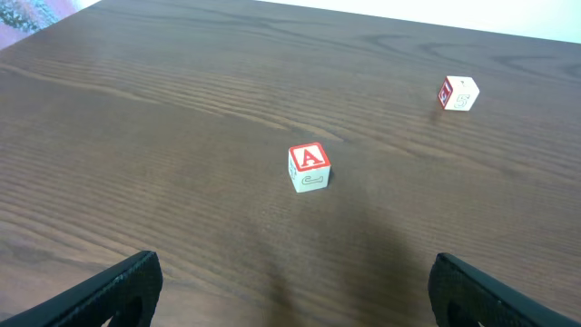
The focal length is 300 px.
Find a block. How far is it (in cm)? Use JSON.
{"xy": [310, 164], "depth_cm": 25.2}
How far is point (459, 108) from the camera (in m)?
0.351
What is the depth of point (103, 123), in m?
0.325
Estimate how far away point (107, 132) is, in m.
0.315
